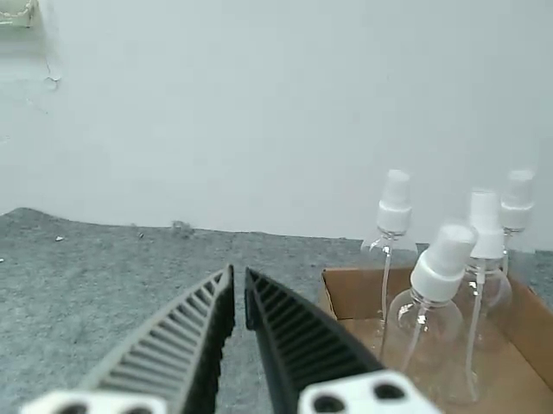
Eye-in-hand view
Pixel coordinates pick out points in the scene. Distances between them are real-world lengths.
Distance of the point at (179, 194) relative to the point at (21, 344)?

297 millimetres

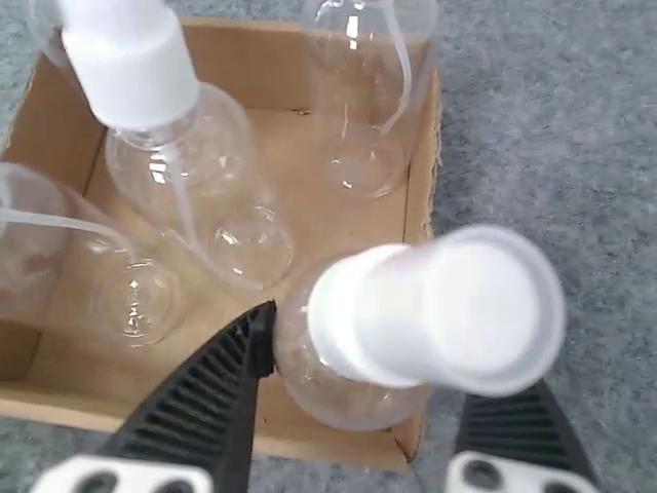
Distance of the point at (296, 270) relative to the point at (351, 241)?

36 millimetres

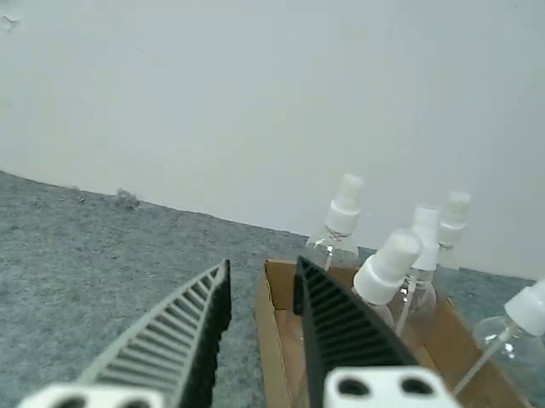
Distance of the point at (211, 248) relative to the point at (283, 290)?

121 millimetres

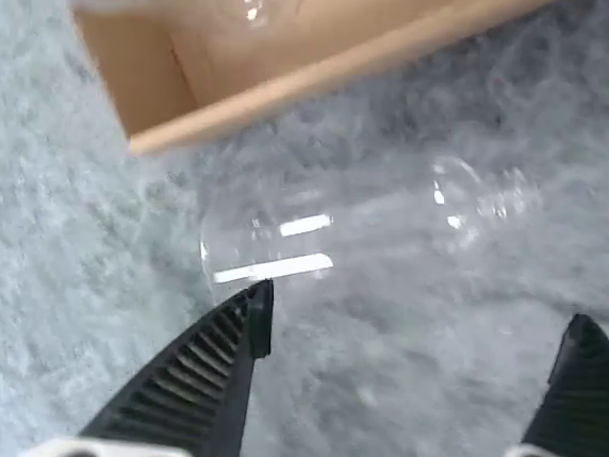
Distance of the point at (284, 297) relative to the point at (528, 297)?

97 millimetres

